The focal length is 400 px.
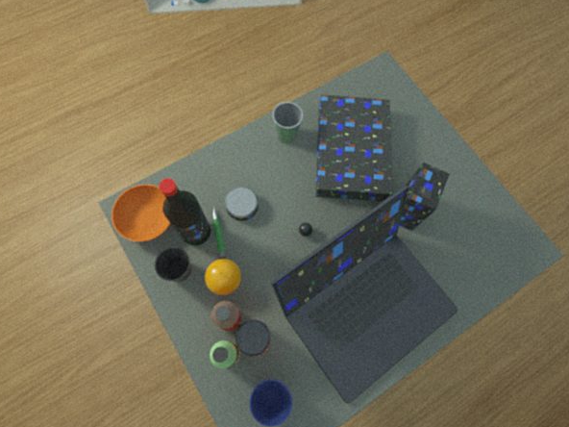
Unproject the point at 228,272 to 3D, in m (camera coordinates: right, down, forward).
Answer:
(-0.129, 0.136, 0.931)

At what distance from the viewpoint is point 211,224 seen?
3.434ft

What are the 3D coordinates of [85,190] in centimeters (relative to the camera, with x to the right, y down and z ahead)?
(-90.5, -10.3, 184.9)

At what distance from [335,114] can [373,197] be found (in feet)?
0.823

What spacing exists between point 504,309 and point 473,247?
0.880 metres

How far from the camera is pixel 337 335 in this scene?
0.953 meters

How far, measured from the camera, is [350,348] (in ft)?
3.098

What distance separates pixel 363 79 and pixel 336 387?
0.862m

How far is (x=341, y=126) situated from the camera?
1.090 metres

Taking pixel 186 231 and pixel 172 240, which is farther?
pixel 172 240

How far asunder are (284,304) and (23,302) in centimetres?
134.1

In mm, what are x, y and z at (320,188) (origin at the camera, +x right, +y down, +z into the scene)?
(92, -63, 1028)

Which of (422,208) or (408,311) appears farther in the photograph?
(408,311)

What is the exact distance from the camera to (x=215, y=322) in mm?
871

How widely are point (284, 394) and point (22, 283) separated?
1.365 meters

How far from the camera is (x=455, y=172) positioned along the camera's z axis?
111.6 cm

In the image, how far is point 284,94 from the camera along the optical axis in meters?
2.049

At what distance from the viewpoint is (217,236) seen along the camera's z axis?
1.019 meters

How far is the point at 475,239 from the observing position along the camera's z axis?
1.053m

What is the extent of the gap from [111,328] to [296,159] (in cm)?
110.5
